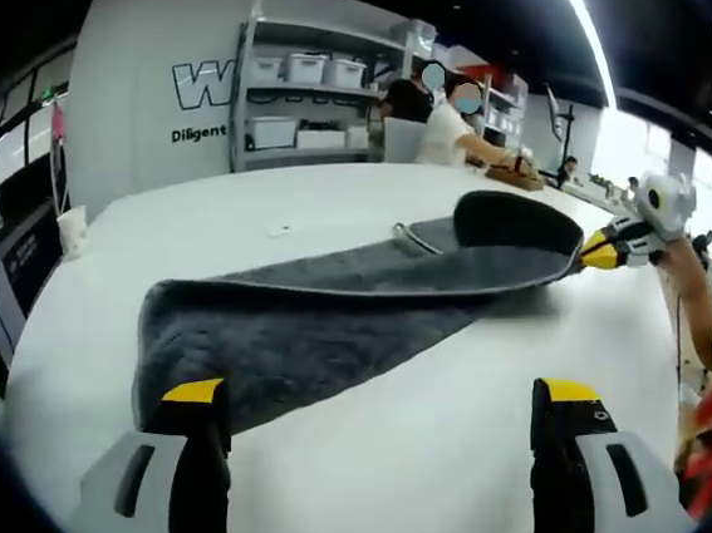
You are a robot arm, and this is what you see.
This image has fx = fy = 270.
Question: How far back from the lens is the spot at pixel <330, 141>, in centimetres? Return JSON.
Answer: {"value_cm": 231.6}

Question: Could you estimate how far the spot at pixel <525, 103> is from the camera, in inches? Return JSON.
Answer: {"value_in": 146.1}

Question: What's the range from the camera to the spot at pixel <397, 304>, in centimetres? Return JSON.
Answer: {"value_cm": 25.1}

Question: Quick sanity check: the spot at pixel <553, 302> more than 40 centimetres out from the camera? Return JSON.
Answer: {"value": false}

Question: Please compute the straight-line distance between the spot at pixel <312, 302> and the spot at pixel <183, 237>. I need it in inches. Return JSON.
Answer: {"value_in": 11.2}

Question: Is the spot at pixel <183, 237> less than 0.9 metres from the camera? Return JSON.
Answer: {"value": true}

